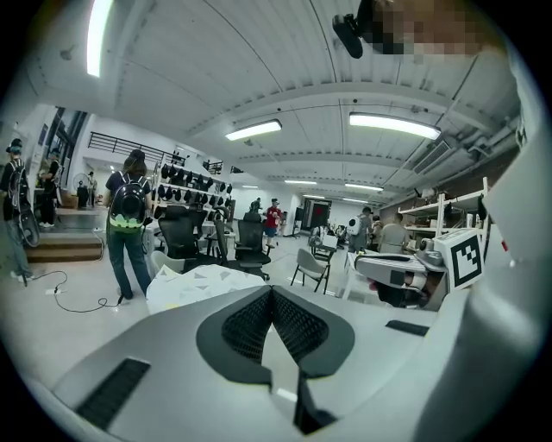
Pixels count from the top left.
### For the log: distance between the cloth seen at (207, 280) and the surface at (221, 153), in feet?
About 13.9 feet.

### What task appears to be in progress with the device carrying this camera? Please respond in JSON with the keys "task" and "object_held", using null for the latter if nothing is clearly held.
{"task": "unclear; the gripper appears to be held or moved about in a large workspace", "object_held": null}

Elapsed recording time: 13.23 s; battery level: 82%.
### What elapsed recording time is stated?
The stated elapsed recording time is 13.23 s.

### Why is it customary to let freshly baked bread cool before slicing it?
Cooling allows the crumb to set, so that the bread slices cleanly rather than becoming gummy.

### Report the depth value at the surface at (221, 153). (Unit: feet)
About 12.5 feet.

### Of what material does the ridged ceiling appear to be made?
The ridged ceiling appears to be made of corrugated metal sheets painted a light colour.

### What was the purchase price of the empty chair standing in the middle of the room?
Cannot be determined from the photo.

### distance camera the cloth seen at (207, 280)
(Unit: feet)
About 2.4 feet.

